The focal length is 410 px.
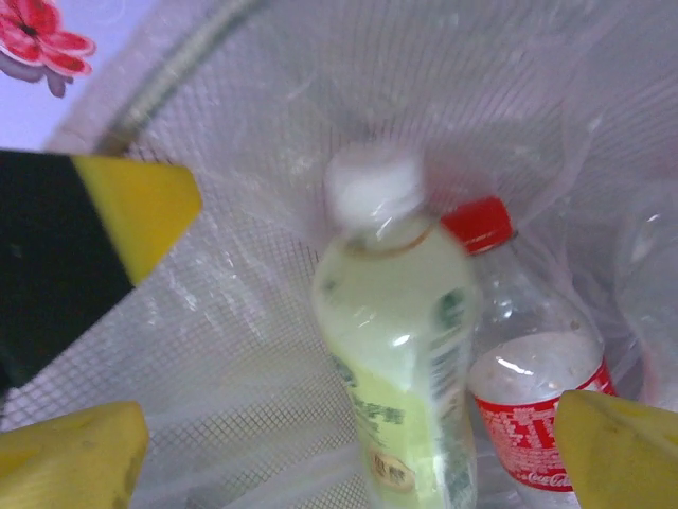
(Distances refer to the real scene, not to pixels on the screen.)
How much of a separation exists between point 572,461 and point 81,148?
0.151 m

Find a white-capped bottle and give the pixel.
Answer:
(397, 350)

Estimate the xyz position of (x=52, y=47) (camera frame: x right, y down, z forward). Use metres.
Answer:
(-0.299, -0.215, 0.422)

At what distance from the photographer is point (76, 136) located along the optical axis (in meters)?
0.120

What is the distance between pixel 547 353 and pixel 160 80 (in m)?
0.173

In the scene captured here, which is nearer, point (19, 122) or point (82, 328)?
point (82, 328)

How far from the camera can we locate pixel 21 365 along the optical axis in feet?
0.315

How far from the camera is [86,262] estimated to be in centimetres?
10.0

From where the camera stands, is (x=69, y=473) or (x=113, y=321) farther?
(x=113, y=321)

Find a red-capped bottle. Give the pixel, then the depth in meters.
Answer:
(530, 371), 0.171 meters

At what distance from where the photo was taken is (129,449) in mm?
88

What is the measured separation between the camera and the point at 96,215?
0.326ft

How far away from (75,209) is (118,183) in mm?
12

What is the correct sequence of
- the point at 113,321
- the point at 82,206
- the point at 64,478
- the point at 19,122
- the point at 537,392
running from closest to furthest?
the point at 64,478
the point at 82,206
the point at 113,321
the point at 537,392
the point at 19,122

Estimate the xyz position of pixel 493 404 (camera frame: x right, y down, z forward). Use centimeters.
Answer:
(6.6, 6.6, 18.0)

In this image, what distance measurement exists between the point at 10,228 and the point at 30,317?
0.021 m

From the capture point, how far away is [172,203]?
4.72 inches

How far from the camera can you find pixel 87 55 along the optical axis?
0.447 m

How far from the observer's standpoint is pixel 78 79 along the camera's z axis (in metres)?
0.448
